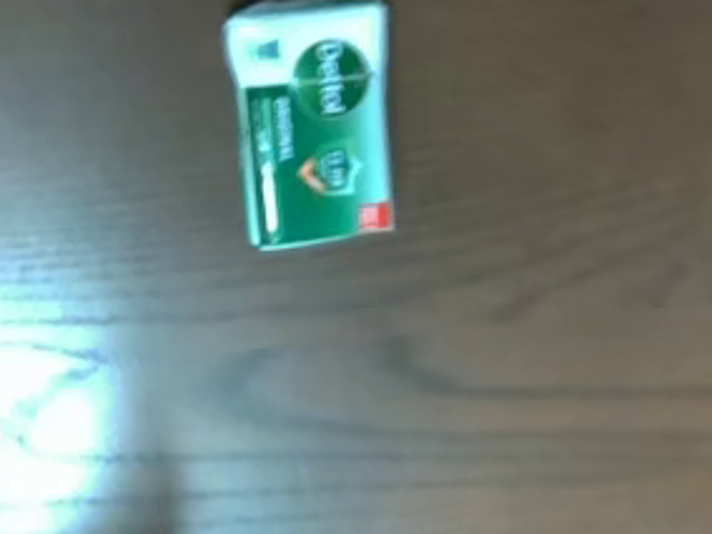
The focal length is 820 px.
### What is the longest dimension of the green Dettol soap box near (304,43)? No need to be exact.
It comes to about 3 inches.

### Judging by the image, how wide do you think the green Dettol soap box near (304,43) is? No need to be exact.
Probably around 2 inches.

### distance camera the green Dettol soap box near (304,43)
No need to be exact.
11 inches or so.

